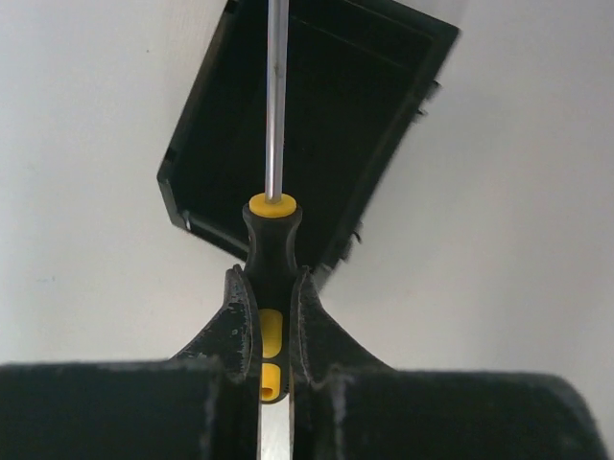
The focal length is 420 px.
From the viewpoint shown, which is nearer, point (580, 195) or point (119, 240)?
point (580, 195)

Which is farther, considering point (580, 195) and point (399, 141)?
point (580, 195)

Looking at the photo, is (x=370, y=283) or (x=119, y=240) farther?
(x=119, y=240)

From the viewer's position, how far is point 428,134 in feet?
0.93

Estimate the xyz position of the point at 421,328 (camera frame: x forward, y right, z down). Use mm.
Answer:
(309, 84, 72)

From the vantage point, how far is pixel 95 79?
316 mm

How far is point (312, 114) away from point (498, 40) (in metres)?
0.13

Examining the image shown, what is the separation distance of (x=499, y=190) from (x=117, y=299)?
31.3 centimetres

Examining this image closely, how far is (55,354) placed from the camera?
373 mm

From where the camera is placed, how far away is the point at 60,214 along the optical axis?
0.34 meters

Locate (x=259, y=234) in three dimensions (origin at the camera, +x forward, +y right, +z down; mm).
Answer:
(121, -14, 1)

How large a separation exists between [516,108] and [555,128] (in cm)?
2.7

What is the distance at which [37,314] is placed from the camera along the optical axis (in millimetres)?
368

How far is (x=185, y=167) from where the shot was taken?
0.26m

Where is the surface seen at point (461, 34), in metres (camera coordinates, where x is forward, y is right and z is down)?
(0.269, 0.099, -0.125)

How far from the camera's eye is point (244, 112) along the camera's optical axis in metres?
0.29

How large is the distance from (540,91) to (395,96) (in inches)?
3.50

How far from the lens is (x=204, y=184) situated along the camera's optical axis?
289 mm

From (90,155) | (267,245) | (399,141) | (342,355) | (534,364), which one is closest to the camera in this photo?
(342,355)

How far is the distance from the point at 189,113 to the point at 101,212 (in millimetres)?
146

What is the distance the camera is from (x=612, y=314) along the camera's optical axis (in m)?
0.29

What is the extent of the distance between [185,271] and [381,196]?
166mm

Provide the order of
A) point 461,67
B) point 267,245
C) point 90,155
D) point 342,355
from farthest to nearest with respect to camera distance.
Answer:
point 90,155, point 461,67, point 267,245, point 342,355
